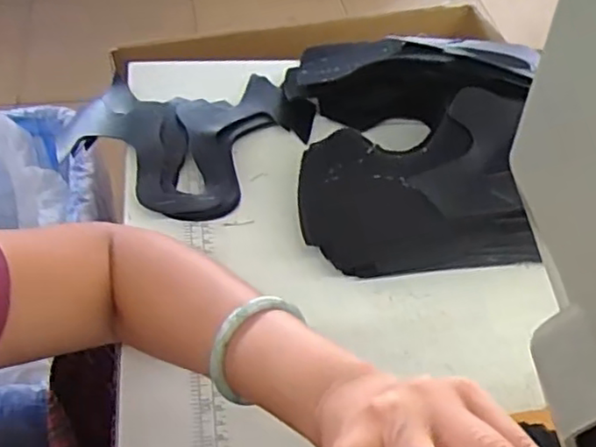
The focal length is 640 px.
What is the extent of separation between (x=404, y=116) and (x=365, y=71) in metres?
0.088

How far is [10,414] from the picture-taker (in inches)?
24.22

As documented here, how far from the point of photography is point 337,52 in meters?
0.667

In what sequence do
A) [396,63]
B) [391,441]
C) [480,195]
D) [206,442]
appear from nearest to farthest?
[391,441] → [206,442] → [480,195] → [396,63]

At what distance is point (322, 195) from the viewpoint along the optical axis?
52.9 cm

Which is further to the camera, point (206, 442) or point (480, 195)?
point (480, 195)

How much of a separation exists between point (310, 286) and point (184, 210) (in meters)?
0.123

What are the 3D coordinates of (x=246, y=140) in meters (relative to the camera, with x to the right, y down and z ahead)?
(-0.049, -0.079, 0.615)

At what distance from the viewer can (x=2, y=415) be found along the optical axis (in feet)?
2.015

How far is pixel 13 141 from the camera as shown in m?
0.865

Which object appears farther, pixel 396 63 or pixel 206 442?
pixel 396 63

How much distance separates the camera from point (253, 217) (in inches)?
21.67

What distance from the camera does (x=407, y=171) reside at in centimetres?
51.8

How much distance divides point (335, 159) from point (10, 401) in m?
0.386

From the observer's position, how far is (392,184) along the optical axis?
0.520 m

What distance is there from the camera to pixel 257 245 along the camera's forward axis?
20.91 inches

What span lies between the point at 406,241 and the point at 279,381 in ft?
0.745

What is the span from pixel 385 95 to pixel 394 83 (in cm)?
2.2

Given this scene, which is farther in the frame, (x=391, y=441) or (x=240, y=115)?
(x=240, y=115)

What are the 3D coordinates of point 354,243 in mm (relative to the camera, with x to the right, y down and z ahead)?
(45, 16, 517)

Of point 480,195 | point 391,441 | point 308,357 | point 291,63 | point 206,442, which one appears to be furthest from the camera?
point 291,63

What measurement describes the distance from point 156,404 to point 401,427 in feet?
0.854

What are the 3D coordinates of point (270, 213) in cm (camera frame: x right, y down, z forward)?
(-2.4, -0.9, 55.2)
